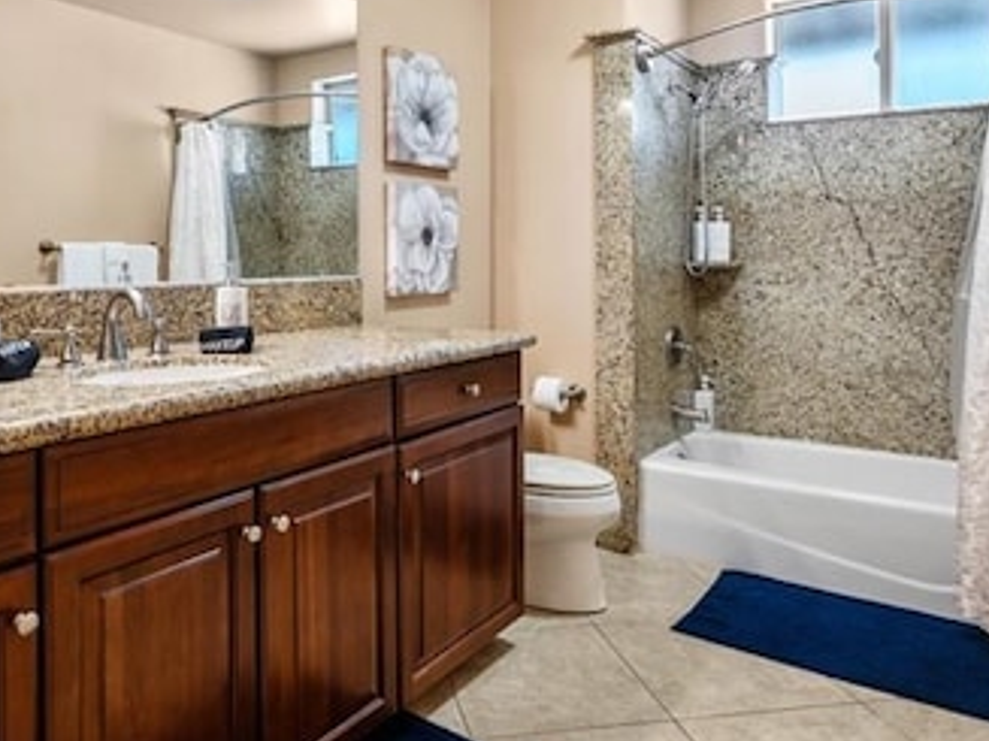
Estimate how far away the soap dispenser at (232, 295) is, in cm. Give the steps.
Edge pixels: (231, 263), (232, 327)
Real size ~ 16.6 cm
Size in the image = sqrt((232 - 231)**2 + (327 - 263)**2) = 64 px
Focal length ~ 820 px
Distance from the camera = focal length * real size / size in the image = 820 * 16.6 / 64 = 212.7 cm
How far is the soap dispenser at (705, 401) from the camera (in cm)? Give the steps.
Edge pixels: (704, 372), (703, 431)
Real size ~ 24.9 cm
Size in the image = sqrt((704 - 703)**2 + (431 - 372)**2) = 59 px
Distance from the camera = focal length * real size / size in the image = 820 * 24.9 / 59 = 346.1 cm
